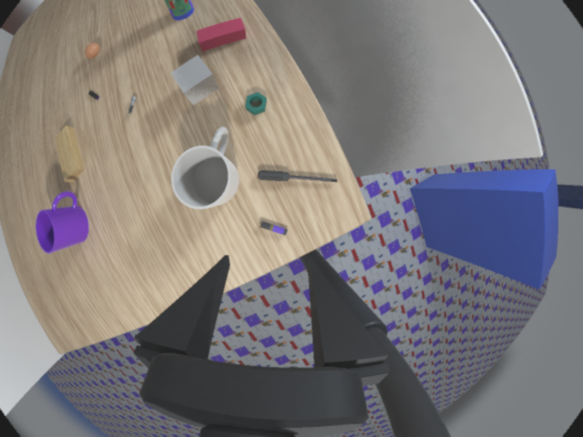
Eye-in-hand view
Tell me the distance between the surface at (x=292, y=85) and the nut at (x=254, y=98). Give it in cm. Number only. 7.2
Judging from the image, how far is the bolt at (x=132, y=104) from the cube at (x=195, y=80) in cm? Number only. 14.9
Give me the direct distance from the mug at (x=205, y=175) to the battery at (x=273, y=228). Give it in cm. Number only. 13.9
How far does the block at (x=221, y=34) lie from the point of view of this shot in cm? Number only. 26.7
